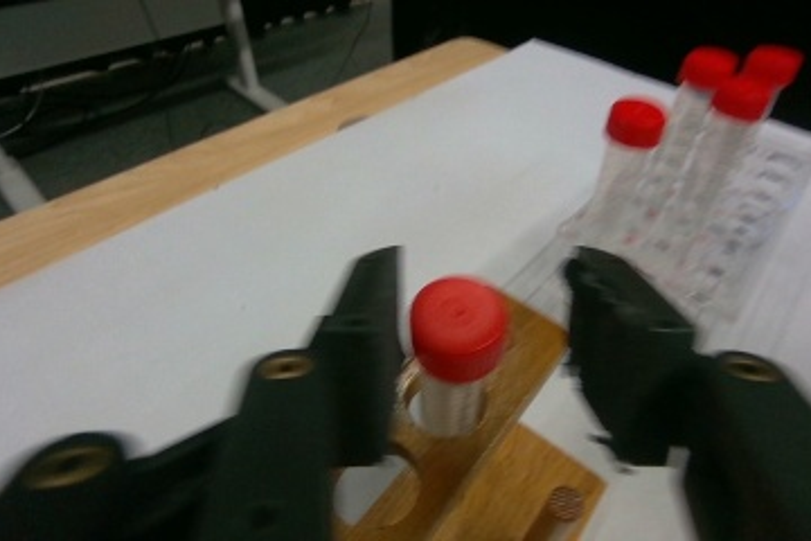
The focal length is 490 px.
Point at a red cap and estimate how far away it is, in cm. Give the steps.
Location: (460, 309)
Endpoints: (459, 278), (459, 382)
Apparent size = 382 - 278 = 104 px
Real size: about 1.8 cm
Distance from the camera = focal length * real size / apparent size = 490 * 1.8 / 104 = 8.5 cm
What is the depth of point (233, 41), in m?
1.576
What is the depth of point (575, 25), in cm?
109.9
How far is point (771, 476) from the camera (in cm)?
5.0
